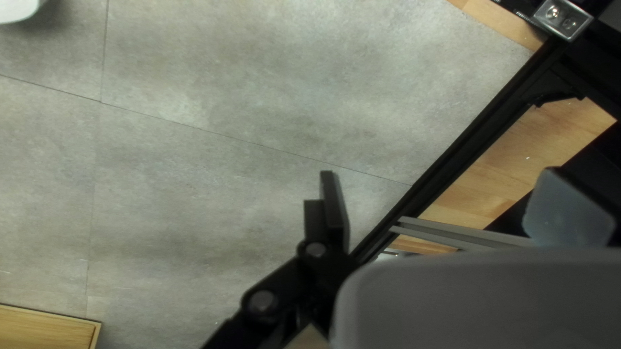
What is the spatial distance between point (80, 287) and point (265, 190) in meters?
0.289

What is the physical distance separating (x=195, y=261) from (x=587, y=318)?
16.59 inches

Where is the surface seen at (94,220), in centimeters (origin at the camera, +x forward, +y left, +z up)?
(35.9, 22.0, -4.5)

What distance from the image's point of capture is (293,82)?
276mm

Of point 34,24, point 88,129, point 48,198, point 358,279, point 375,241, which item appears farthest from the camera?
point 375,241

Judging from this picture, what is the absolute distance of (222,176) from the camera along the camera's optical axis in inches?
13.29

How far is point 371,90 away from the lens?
29.0 centimetres

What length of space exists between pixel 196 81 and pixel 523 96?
264mm

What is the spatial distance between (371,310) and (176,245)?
1.236 ft

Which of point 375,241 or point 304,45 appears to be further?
point 375,241

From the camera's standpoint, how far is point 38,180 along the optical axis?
1.030 ft

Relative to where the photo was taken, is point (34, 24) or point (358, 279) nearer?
point (358, 279)

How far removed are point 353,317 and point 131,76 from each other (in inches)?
9.96

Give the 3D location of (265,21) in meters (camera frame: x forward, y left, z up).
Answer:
(0.240, 0.030, 0.107)

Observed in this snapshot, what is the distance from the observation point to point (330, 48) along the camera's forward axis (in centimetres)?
26.0

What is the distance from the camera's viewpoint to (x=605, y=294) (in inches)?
2.79

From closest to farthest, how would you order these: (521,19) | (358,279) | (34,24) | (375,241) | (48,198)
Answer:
1. (358,279)
2. (34,24)
3. (521,19)
4. (48,198)
5. (375,241)

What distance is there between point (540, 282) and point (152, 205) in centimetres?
34.7

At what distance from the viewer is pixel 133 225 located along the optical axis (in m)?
0.371

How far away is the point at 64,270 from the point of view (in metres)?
0.414

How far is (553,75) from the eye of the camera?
0.883 ft

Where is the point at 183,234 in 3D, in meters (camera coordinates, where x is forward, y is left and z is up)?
(0.393, 0.140, -0.065)

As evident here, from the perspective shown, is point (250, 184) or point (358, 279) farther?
point (250, 184)
